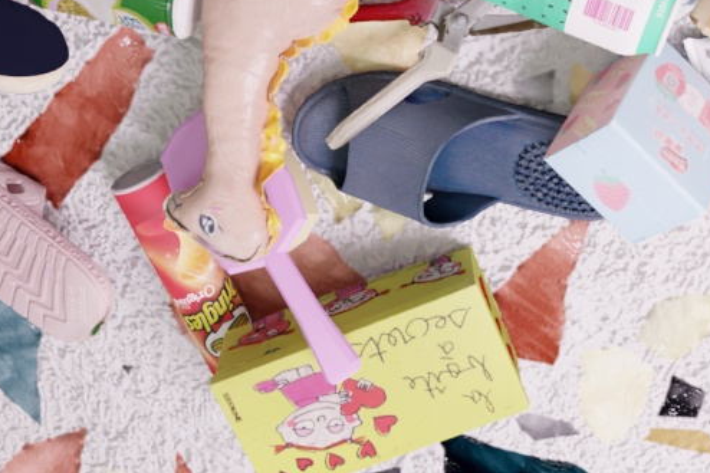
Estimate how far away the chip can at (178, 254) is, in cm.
107.9
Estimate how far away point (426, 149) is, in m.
0.926
